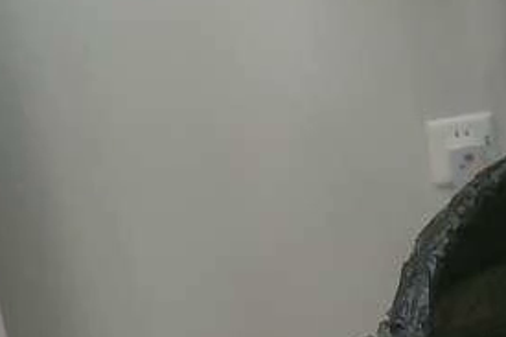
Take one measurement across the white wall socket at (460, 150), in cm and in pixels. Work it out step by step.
Real span ≈ 8.0 cm
Edges: (428, 153), (493, 148)
Span in the image = √((493 − 428)² + (153 − 148)²) = 65 px
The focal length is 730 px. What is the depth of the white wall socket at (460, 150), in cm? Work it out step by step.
Depth = focal length × real span / span in the image = 730 × 8.0 / 65 = 89.8 cm
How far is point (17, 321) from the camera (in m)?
0.958
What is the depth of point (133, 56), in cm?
90.4
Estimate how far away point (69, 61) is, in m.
0.905
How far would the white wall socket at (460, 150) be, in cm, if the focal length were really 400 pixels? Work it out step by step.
Depth = focal length × real span / span in the image = 400 × 8.0 / 65 = 49.2 cm
